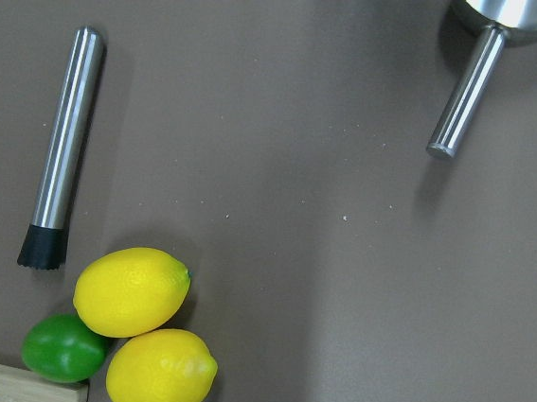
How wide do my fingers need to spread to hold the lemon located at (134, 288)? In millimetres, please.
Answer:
84 millimetres
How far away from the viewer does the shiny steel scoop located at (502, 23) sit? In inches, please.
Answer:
11.3 inches
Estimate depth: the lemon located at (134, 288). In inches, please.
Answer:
12.5 inches
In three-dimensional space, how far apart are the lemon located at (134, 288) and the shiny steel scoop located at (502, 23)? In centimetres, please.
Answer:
31.2 centimetres
